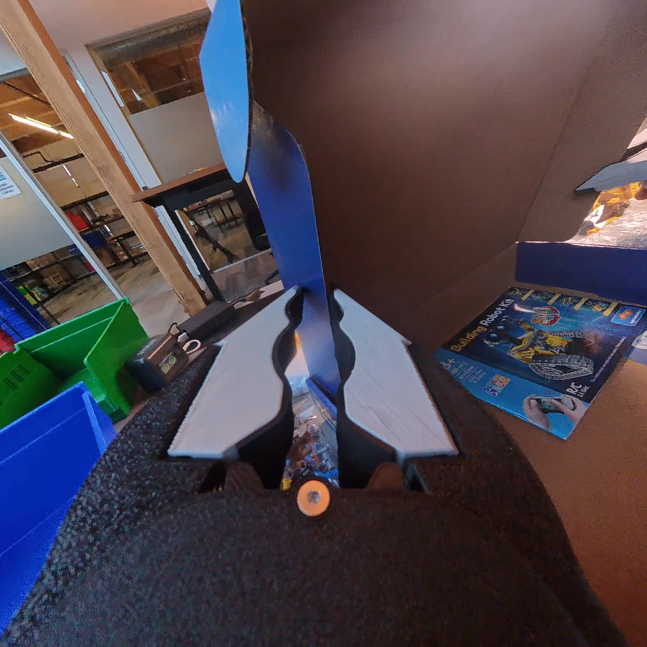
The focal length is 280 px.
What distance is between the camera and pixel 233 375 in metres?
0.08

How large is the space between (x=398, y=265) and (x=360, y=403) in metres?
0.17

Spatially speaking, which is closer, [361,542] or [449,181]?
[361,542]

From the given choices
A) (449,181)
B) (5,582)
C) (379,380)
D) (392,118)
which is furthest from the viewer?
(5,582)

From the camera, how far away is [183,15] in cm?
270.9

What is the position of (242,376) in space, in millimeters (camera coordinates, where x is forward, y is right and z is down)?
(84, -24, 16)

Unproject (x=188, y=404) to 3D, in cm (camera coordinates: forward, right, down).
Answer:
(7.5, -3.6, 2.2)

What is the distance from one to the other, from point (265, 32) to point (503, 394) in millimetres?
284

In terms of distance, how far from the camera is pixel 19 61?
2498 millimetres

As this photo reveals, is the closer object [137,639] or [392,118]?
[137,639]

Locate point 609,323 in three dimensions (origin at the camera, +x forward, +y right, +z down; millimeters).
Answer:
(273, 274, 0)

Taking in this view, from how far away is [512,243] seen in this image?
0.34 metres

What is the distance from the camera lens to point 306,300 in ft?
0.50

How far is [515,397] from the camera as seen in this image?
24.0 centimetres

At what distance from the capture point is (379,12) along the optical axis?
0.412ft

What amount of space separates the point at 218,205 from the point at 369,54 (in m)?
5.54

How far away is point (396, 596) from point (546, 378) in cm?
27.4

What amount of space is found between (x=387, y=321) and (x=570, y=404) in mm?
155

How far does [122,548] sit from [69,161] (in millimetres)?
6353

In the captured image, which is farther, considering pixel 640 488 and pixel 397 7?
pixel 640 488

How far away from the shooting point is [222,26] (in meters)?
0.09

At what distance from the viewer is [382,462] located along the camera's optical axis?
6.8 cm

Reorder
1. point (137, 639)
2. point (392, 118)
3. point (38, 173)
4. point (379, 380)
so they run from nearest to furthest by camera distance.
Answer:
point (137, 639)
point (379, 380)
point (392, 118)
point (38, 173)
